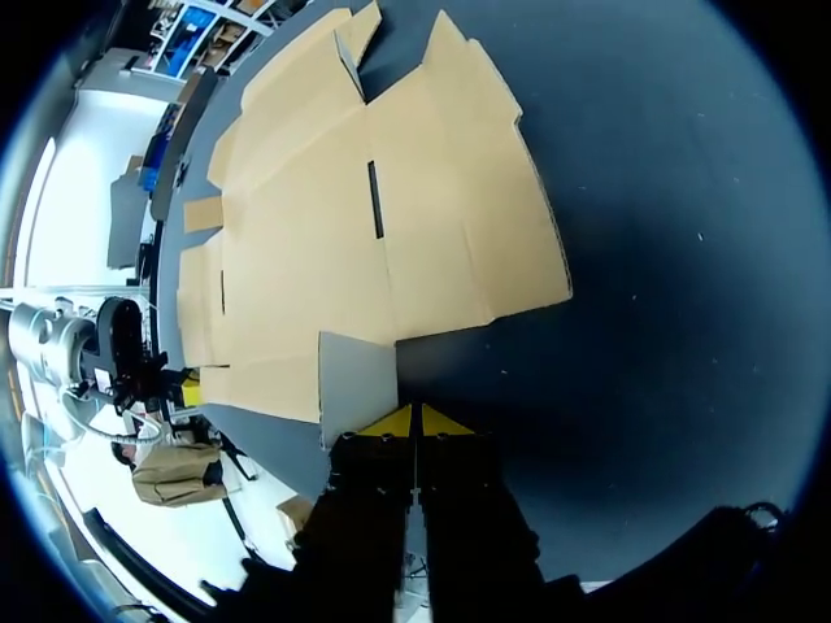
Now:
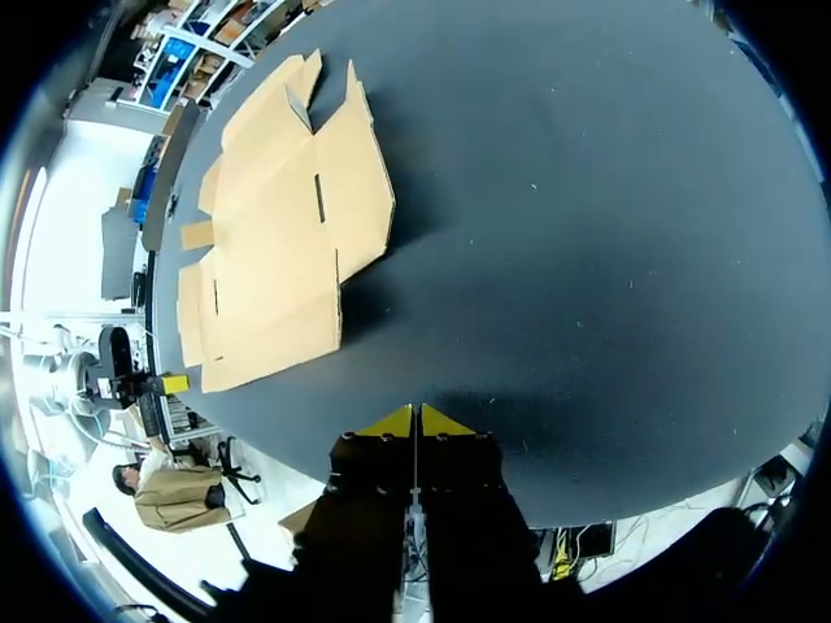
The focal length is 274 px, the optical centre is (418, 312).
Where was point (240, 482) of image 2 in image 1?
[239, 457]
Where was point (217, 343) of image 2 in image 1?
[222, 346]
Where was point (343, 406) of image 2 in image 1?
hidden
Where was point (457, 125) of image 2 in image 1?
[598, 128]
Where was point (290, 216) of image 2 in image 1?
[330, 205]
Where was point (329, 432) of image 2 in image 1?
hidden
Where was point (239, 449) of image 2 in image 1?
hidden
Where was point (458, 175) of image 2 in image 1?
[607, 203]
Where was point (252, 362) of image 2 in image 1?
[269, 388]
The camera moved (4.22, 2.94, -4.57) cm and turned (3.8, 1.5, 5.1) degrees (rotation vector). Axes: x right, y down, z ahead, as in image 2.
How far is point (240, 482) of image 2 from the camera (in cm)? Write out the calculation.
In image 1: (239, 457)
Lens distortion: too large to triangulate
Estimated depth ~ 172.7 cm
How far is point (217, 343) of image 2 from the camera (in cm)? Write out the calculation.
In image 1: (222, 346)
Lens distortion: too large to triangulate
Estimated depth ~ 25.1 cm
